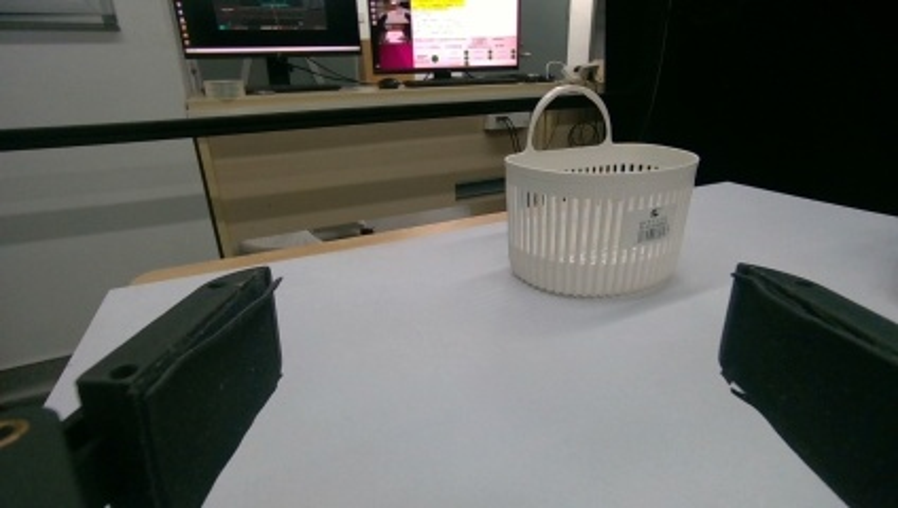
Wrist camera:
The vertical direction in the picture that takes the handle at (x=566, y=89) to the basket at (x=600, y=195) is down.
the way the basket at (x=600, y=195) has to move sideways to be horizontally centred in the shot: left.
